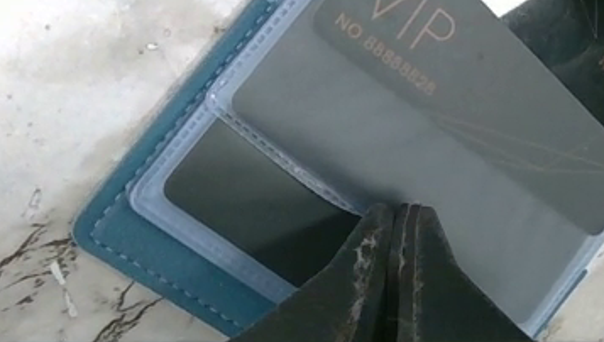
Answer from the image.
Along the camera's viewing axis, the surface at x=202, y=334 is 159 mm out.
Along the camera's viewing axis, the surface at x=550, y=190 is 162 mm out.
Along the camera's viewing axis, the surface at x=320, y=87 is 147 mm out.
